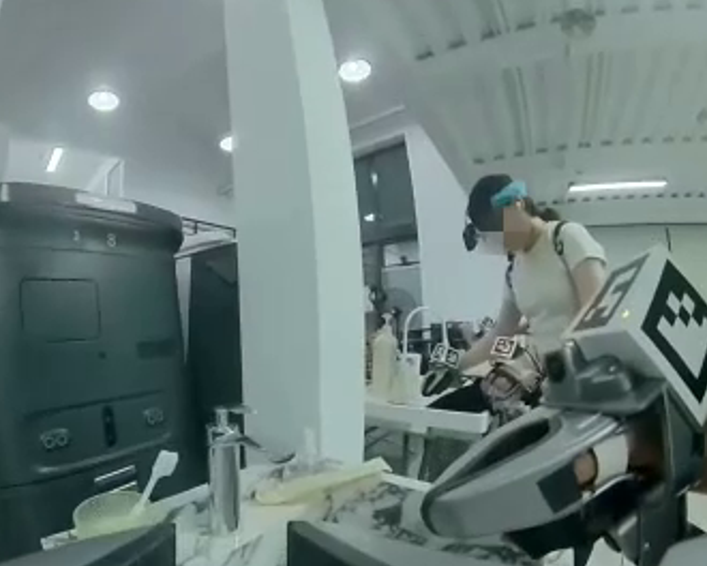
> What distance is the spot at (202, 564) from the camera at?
I'd say 23.2 cm.
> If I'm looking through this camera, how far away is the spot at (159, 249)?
It's roughly 67.6 cm from the lens.
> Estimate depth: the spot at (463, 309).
It's roughly 525.8 cm from the lens.
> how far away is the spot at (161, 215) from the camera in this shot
It's 62.9 cm away.
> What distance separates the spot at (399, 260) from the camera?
Close to 602.4 cm.
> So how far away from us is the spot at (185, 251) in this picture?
101.4 cm.
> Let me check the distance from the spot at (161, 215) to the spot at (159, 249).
Around 9.3 cm, point to point.
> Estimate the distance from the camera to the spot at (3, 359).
Its depth is about 31.5 cm.
